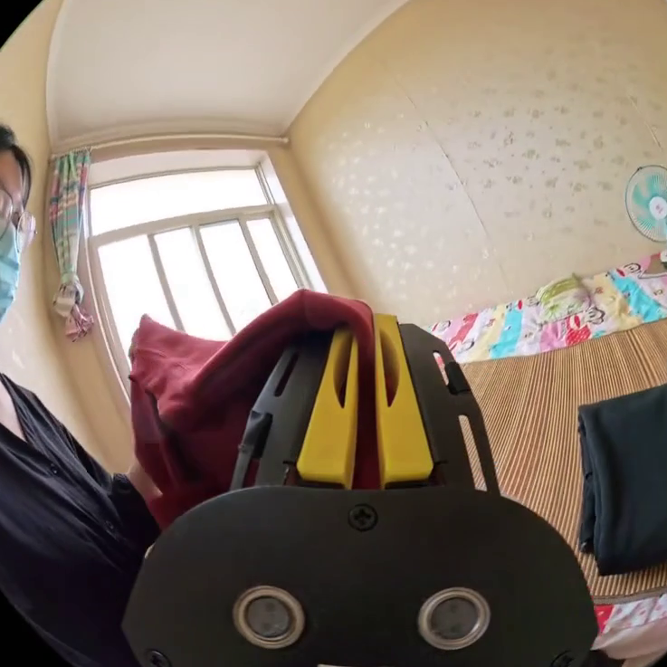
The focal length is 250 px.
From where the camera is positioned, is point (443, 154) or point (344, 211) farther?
point (344, 211)

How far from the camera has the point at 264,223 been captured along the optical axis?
2.909m

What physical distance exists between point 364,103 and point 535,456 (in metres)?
3.045

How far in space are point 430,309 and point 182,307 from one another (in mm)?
2456

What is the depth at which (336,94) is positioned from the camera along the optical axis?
6.673ft

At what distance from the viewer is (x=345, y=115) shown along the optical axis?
2.100 meters

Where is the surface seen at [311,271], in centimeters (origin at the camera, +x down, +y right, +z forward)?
(-73.0, -26.6, 294.2)

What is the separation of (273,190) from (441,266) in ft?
7.410

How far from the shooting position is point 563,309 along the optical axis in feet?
3.660

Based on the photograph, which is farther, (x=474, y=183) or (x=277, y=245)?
(x=277, y=245)

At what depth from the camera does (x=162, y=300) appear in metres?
2.095

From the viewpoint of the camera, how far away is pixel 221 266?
2502mm

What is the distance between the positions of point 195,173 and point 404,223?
254.8 centimetres

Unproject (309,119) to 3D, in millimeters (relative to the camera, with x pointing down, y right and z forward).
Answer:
(-2617, -361, 2417)

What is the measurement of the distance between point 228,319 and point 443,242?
2.193m

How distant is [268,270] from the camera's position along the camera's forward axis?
283.2 centimetres

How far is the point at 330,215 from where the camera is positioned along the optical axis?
2839 millimetres

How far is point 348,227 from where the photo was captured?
272.0cm

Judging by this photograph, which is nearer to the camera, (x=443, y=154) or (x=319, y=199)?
(x=443, y=154)

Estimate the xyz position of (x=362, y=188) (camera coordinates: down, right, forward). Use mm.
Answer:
(-1527, 282, 2379)

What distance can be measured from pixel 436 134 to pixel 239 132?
93.92 inches
